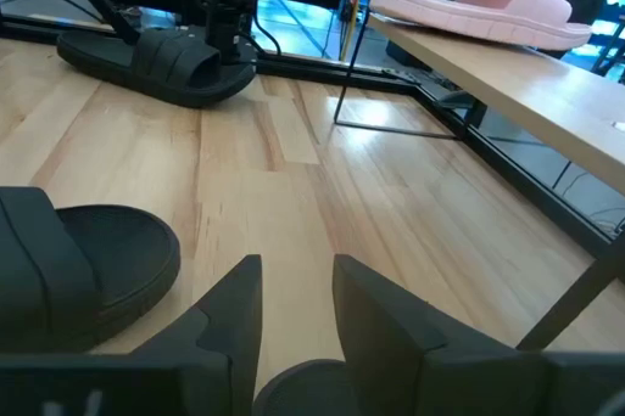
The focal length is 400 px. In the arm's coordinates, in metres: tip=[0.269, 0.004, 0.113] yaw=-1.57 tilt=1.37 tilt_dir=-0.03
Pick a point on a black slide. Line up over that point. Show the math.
Black slide: pixel (12, 264)
Spot straight below the gripper: below the image
Gap right in the image ≈ -0.119 m
Gap up in the image ≈ 0.055 m
Image right, in the arm's axes = (cos(yaw), sin(yaw)) = (cos(-1.57), sin(-1.57)) = (0.001, -1.000)
Image up, in the arm's axes = (-sin(yaw), cos(yaw)) = (1.000, 0.001)
Move = gap right × image right + gap up × image up = -0.119 × (0.001, -1.000) + 0.055 × (1.000, 0.001) = (0.055, 0.119) m
Goal = tip + move = (0.269, 0.004) + (0.055, 0.119) = (0.324, 0.123) m
Distance to move = √(0.055² + 0.119²) = 0.131 m
Lined up to begin with (within 0.02 m)? 0.131 ≥ 0.02, so no
